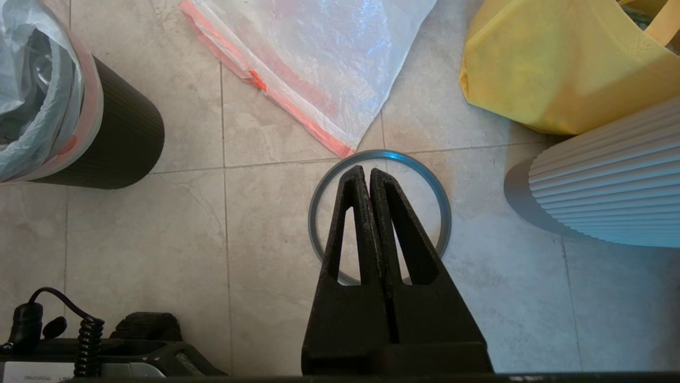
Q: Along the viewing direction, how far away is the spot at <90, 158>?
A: ~19.0 in.
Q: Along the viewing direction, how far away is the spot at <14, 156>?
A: ~14.9 in.
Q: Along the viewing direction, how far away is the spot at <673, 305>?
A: ~23.4 in.
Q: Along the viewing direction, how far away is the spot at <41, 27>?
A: ~15.9 in.
